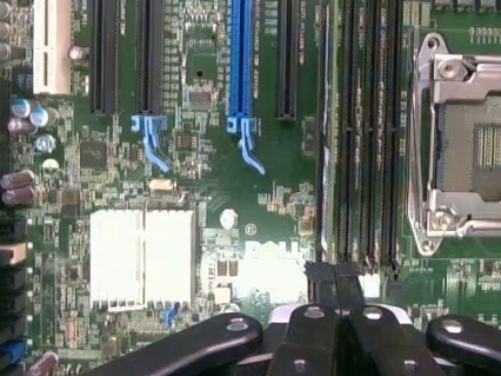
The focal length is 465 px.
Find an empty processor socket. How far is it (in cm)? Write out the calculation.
Position in the image: (492, 141)
Edge pixels: (493, 56), (493, 237)
Size in the image = 237 - 56 = 181 px
True size ~ 8.4 cm
Distance from the camera = focal length * true size / size in the image = 465 * 8.4 / 181 = 21.6 cm
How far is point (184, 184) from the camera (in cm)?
21.2
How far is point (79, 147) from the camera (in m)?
0.21
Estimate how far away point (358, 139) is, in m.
0.21
